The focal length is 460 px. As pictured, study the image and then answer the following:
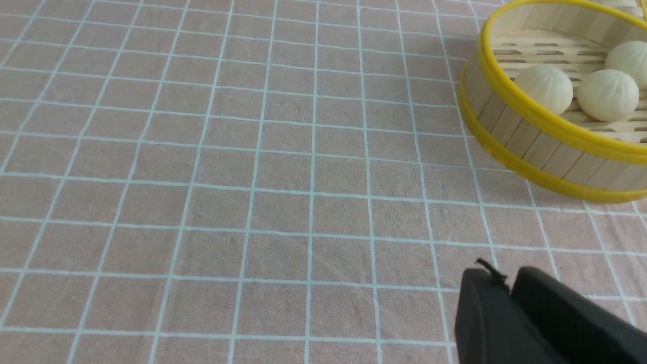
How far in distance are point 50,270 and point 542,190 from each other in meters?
0.390

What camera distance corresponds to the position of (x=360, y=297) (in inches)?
12.72

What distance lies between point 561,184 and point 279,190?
0.791 ft

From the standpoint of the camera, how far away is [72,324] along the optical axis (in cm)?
29.2

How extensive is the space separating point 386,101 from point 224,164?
0.565 feet

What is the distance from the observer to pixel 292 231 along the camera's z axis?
350mm

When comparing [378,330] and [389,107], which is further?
[389,107]

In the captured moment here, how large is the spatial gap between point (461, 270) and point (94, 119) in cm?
32.9

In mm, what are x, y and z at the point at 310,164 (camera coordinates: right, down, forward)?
(-14, -20, 390)

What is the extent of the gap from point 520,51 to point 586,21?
8.3cm

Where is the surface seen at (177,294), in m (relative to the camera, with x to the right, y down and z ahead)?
(-0.101, 0.072, 0.310)

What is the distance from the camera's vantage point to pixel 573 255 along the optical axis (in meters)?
0.363

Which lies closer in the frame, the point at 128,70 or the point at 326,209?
the point at 326,209

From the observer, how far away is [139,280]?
314 millimetres

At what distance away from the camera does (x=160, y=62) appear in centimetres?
44.8

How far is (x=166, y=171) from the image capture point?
0.371 metres

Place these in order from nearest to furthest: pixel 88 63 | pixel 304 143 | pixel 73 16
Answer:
1. pixel 304 143
2. pixel 88 63
3. pixel 73 16

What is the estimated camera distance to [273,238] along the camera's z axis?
0.344 m

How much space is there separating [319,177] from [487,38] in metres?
0.204

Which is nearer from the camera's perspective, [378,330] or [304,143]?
[378,330]

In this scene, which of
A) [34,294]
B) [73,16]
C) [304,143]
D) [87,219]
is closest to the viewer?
[34,294]

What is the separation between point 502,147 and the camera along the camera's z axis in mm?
407

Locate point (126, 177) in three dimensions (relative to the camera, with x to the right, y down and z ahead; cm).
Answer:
(-15.8, -0.8, 36.3)
